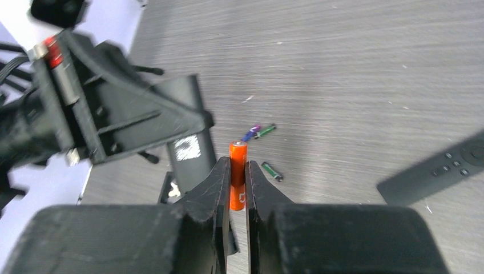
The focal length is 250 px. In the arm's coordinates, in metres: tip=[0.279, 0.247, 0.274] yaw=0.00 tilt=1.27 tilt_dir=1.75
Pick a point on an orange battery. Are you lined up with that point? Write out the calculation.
Orange battery: at (237, 148)
Going straight down, the gripper lands at: (326, 202)
Offset right in the image ≈ 0.007 m (as if seen from straight overhead; perspective puts the point's pixel left of the landing spot)
Offset up in the image ≈ 0.006 m
Image right, in the arm's axes = (cos(yaw), sin(yaw)) = (cos(0.00), sin(0.00)) = (1.000, 0.000)
Image up, in the arm's axes = (-sin(yaw), cos(yaw)) = (0.000, 1.000)
Move = offset right * image right + offset up * image up = 0.007 * (1.000, 0.000) + 0.006 * (0.000, 1.000) = (0.007, 0.006) m
Target = tip + move = (0.279, 0.247) + (0.007, 0.006) = (0.286, 0.253) m
Distance to move = sqrt(0.007^2 + 0.006^2) = 0.009 m
Lined up (within 0.02 m)? 0.009 < 0.02, so yes
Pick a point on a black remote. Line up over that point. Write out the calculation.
Black remote: at (456, 164)
Going straight down, the gripper lands at: (326, 202)
Offset right in the image ≈ 0.157 m
Offset up in the image ≈ 0.036 m
Image right, in the arm's axes = (cos(yaw), sin(yaw)) = (cos(0.00), sin(0.00)) = (1.000, 0.000)
Image up, in the arm's axes = (-sin(yaw), cos(yaw)) = (0.000, 1.000)
Move = offset right * image right + offset up * image up = 0.157 * (1.000, 0.000) + 0.036 * (0.000, 1.000) = (0.157, 0.036) m
Target = tip + move = (0.279, 0.247) + (0.157, 0.036) = (0.436, 0.283) m
Distance to move = sqrt(0.157^2 + 0.036^2) = 0.161 m
Lined up before moving (within 0.02 m)? 0.161 >= 0.02, so no
